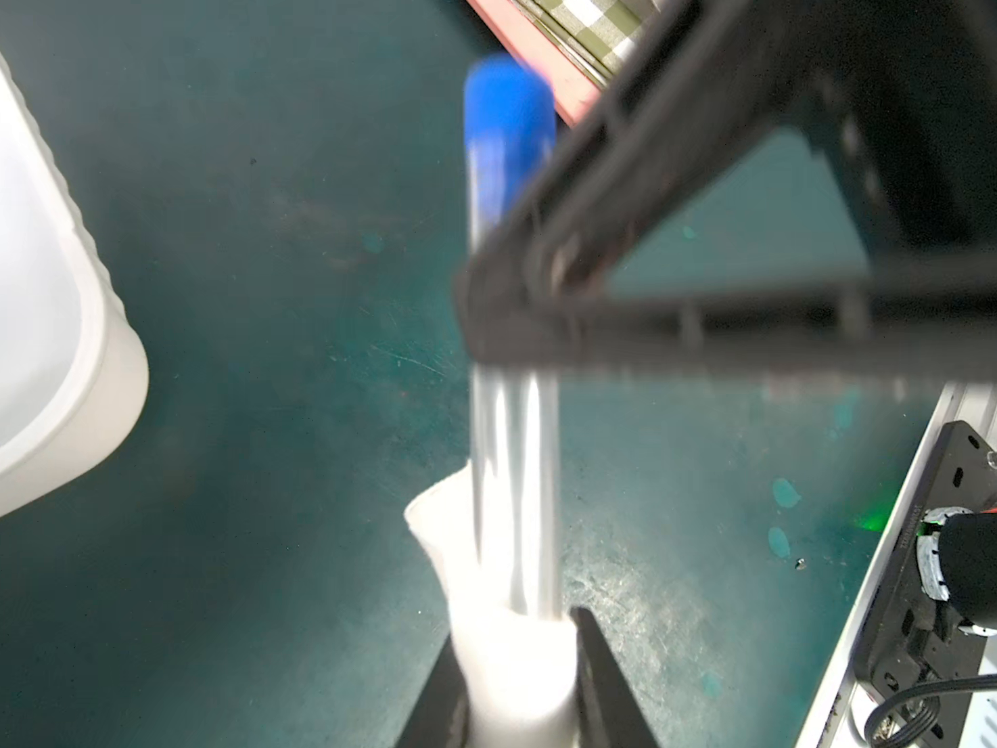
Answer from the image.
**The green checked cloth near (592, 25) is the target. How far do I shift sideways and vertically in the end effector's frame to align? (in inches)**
Right by 2.0 in and up by 6.1 in.

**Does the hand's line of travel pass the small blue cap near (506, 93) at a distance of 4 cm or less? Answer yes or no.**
No.

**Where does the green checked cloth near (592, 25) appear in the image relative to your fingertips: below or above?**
Above.

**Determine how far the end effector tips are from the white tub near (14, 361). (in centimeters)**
About 23.8 cm.

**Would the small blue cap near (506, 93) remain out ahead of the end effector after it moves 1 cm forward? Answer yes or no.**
Yes.

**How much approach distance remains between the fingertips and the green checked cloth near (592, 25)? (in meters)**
About 0.341 m.

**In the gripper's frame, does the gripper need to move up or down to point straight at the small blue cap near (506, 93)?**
Up.

